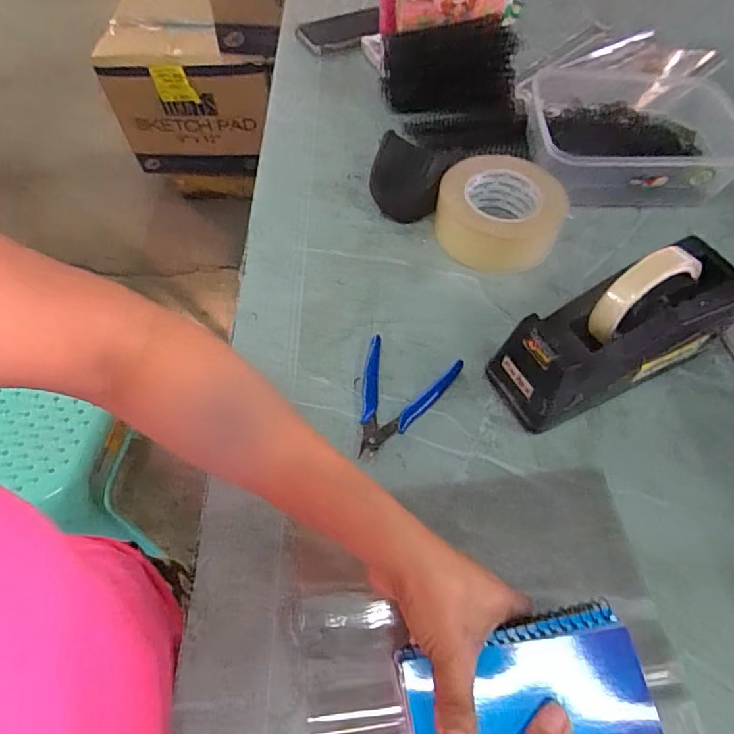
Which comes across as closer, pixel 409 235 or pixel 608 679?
pixel 608 679

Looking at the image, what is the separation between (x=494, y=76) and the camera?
0.720 m

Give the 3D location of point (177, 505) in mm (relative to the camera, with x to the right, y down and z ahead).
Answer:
(-469, 342, 1282)

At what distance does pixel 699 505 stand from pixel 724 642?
10.2 cm

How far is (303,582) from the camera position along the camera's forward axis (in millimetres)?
384

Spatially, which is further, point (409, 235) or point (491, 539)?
point (409, 235)

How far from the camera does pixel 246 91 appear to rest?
1.515 meters

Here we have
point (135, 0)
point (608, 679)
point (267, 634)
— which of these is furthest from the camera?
point (135, 0)

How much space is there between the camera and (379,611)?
0.373 m

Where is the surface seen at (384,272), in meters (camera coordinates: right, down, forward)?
(0.019, -0.099, 0.552)

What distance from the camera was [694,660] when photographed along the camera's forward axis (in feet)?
1.203

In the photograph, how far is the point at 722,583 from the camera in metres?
0.396

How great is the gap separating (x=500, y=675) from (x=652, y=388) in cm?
31.0

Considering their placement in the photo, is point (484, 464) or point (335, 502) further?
point (484, 464)

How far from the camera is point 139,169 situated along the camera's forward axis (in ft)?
6.213

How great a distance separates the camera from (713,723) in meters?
0.346

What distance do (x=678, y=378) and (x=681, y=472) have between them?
99 mm

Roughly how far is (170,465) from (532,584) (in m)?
1.075

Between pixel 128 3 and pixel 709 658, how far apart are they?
2.108 m

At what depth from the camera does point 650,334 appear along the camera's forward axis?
1.379ft

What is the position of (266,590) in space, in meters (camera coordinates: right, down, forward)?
(-0.074, 0.165, 0.382)

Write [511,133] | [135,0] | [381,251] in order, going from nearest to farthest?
[381,251]
[511,133]
[135,0]

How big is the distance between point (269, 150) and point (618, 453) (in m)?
0.543
